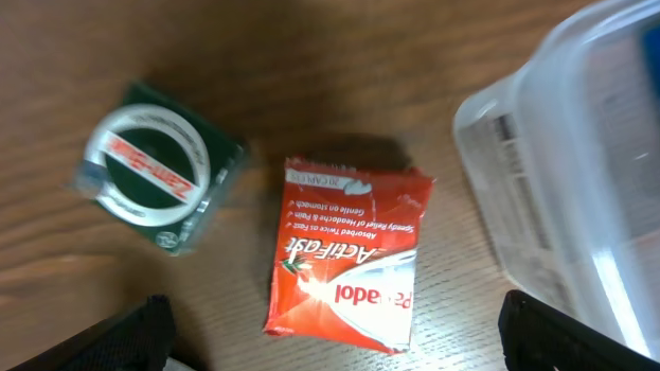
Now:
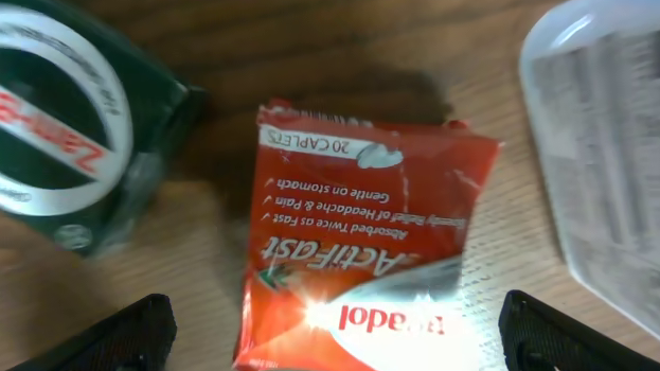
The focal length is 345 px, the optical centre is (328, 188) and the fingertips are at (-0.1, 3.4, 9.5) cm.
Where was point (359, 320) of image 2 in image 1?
[348, 295]
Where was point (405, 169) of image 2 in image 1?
[373, 194]
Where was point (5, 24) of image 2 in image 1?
[145, 115]
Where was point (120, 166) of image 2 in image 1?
[200, 195]
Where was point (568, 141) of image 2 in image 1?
[482, 178]
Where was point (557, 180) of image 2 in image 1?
[485, 207]
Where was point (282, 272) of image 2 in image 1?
[298, 261]
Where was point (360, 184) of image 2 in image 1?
[346, 204]
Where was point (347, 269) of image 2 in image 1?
[339, 259]
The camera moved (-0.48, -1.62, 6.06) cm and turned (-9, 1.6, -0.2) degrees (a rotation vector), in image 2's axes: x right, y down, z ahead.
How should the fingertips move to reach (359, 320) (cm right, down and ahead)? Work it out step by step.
Match in image 1: (348, 295)
Lens distortion: small
Without the rotation = (348, 295) rotated by (9, -1.6, 0.2) degrees = (338, 238)
Disparity in y = 238 - 320 = -82 px
Pixels from centre = 238 - 188 = 50 px
Depth = (focal length · move down - pixels from centre · move ahead) / disparity = (345 · (-1.62) - 50 · 6.06) / (-82) = (-558.9 - 303) / (-82) = -861.9 / (-82) = 10.5 cm
Right of the camera = (x - centre x) · depth / focal length = (359 - 328) · 10.5 / 345 = 0.9 cm
Down from the camera = (y - centre y) · depth / focal length = (320 - 188) · 10.5 / 345 = 4.0 cm
Offset = (right, down, depth) - fingertips = (0.9, 4.0, 10.5) - (-0.1, 3.4, 9.5) = (1.0, 0.6, 1.0) cm
Between the fingers? maybe
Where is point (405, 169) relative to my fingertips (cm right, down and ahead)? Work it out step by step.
Match in image 1: (373, 194)
Lens distortion: small
Without the rotation = (373, 194) rotated by (9, -1.6, 0.2) degrees = (364, 140)
Disparity in x = 364 - 405 = -41 px
Pixels from centre = 364 - 328 = 36 px
Depth = (focal length · move right - pixels from centre · move ahead) / disparity = (345 · (-0.48) - 36 · 6.06) / (-41) = (-165.6 - 218.16) / (-41) = -383.76 / (-41) = 9.4 cm
Right of the camera = (x - centre x) · depth / focal length = (405 - 328) · 9.4 / 345 = 2.1 cm
Down from the camera = (y - centre y) · depth / focal length = (169 - 188) · 9.4 / 345 = -0.5 cm
Offset = (right, down, depth) - fingertips = (2.1, -0.5, 9.4) - (-0.1, 3.4, 9.5) = (2.2, -3.9, -0.1) cm
Between the fingers? no
